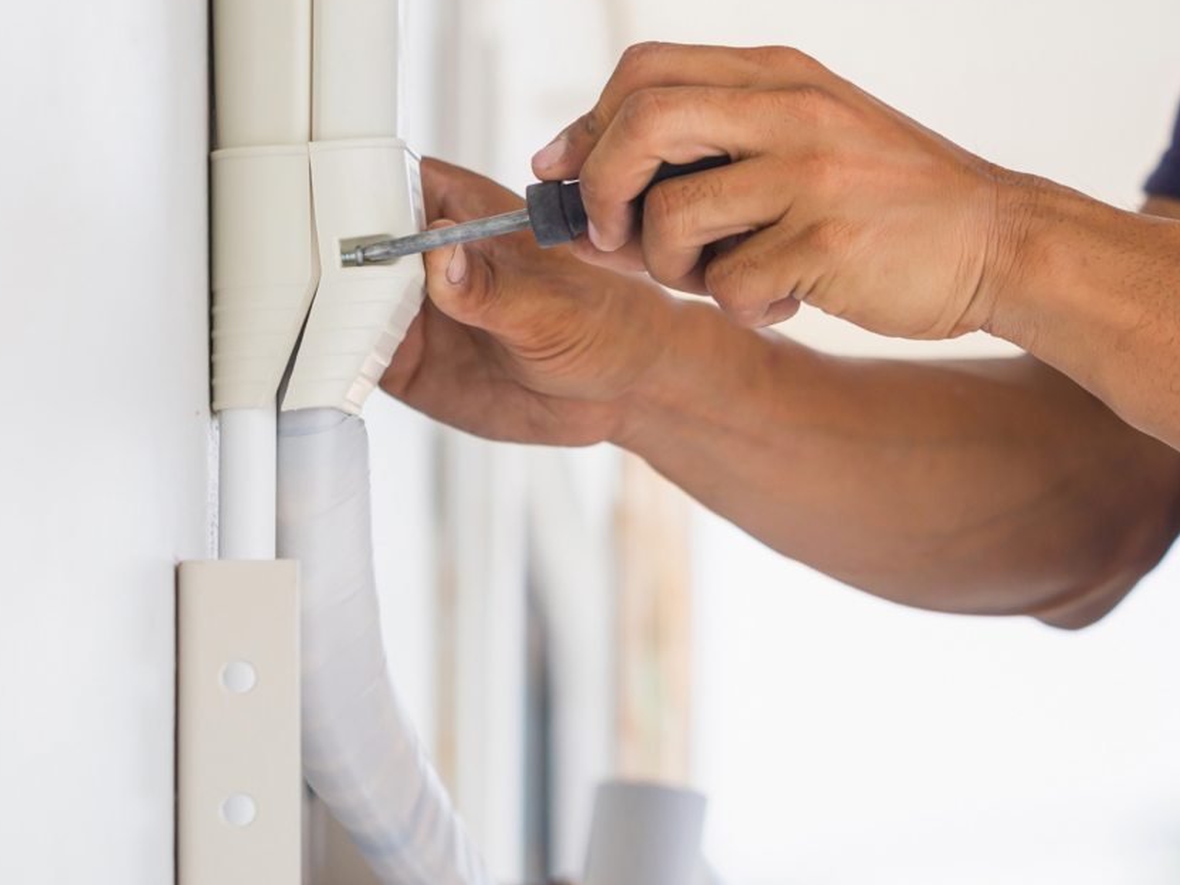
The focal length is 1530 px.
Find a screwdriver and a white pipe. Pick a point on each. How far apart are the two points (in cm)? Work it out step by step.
Screwdriver: at (539, 216), depth ≈ 57.4 cm
White pipe: at (246, 484), depth ≈ 55.2 cm
Difference across the image ≈ 14.4 cm
Depth difference = 57.4 − 55.2 = 2.2 cm
Distance = √(difference across the image² + depth difference²) = √(14.4² + 2.2²) = 14.6 cm
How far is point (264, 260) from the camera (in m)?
0.557
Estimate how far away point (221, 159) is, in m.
0.560
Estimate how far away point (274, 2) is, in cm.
55.2
